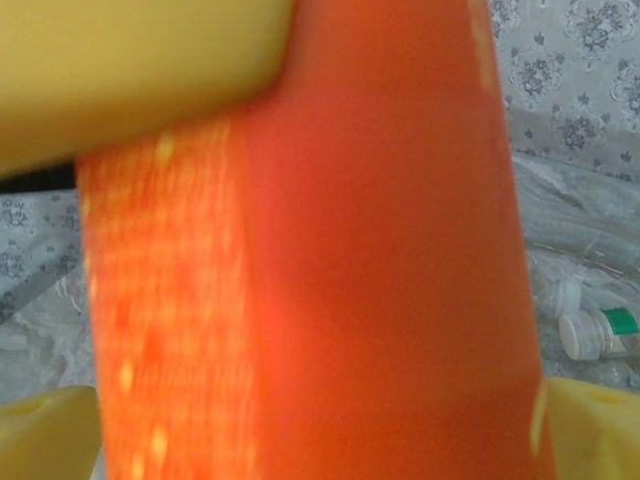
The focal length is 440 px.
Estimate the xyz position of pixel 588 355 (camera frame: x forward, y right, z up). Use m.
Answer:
(0.359, 0.221, -0.095)

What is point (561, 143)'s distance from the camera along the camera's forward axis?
56.2 centimetres

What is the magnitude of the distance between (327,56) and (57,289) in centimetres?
71.4

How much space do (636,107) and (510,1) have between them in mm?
180

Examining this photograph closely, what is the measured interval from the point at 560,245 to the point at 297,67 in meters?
0.505

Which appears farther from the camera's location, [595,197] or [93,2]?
[595,197]

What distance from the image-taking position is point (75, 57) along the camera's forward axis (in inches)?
1.45

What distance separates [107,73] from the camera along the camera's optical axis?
3.8 centimetres

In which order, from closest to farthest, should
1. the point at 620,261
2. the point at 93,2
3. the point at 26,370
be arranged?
the point at 93,2 < the point at 620,261 < the point at 26,370

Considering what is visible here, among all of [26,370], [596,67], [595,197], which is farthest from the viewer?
[26,370]

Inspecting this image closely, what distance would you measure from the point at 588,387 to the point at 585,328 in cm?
32.4

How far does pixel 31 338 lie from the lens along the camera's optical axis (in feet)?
1.898

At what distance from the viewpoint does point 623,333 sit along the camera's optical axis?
0.350 metres

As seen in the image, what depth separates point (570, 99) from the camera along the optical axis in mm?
516

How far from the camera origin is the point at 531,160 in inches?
22.51

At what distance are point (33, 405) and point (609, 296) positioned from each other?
47.9cm

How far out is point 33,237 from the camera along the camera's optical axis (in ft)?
2.183

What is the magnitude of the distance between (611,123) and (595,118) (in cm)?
1.8

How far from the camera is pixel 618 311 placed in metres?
0.362

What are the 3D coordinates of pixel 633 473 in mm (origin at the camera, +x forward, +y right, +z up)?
(66, 47, -35)

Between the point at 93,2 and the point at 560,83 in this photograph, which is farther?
the point at 560,83

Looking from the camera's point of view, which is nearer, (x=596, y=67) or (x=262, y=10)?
(x=262, y=10)

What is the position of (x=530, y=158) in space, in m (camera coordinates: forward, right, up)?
(0.576, 0.278, 0.108)
